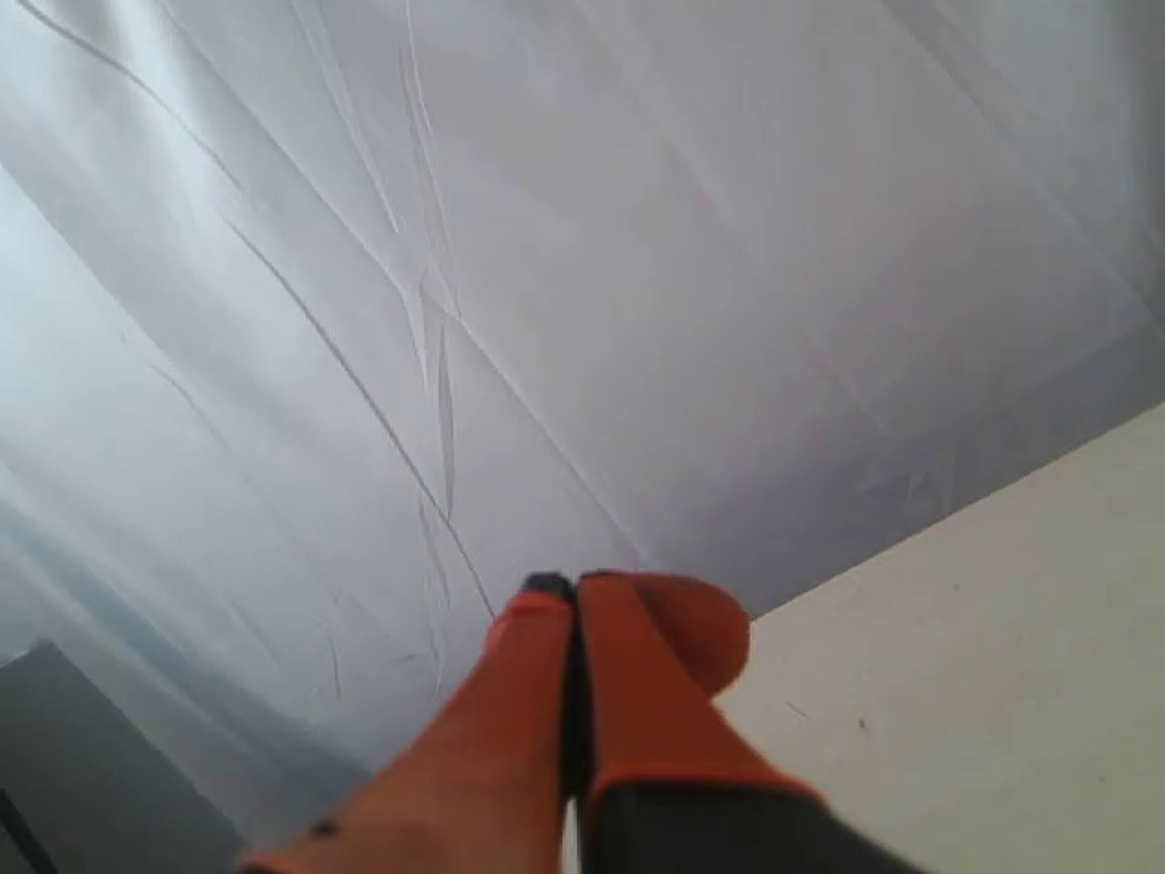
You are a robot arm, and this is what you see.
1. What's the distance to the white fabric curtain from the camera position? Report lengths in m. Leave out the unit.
0.859
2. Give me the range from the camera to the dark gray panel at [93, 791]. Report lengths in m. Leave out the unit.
1.080
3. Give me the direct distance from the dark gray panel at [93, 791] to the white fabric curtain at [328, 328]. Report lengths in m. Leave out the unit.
0.671
